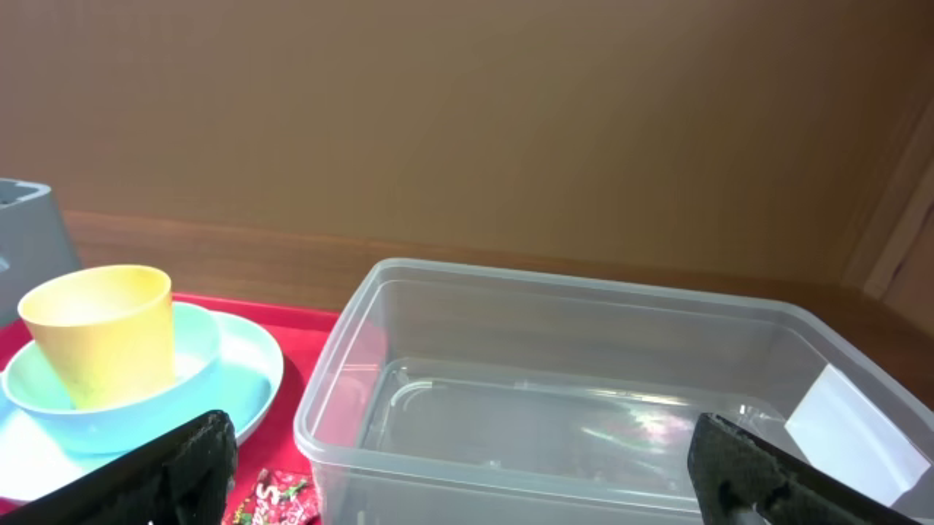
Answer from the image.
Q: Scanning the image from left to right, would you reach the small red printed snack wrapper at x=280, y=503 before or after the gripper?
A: before
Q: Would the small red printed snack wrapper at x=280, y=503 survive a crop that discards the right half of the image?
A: yes
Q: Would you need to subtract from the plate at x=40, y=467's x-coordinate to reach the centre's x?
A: no
